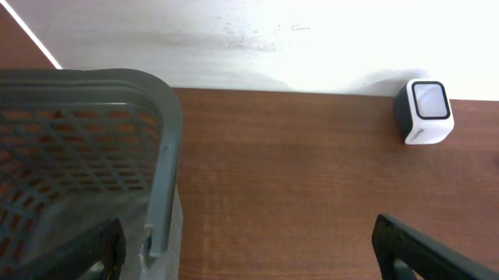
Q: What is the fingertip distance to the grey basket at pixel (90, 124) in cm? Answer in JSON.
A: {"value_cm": 26.8}
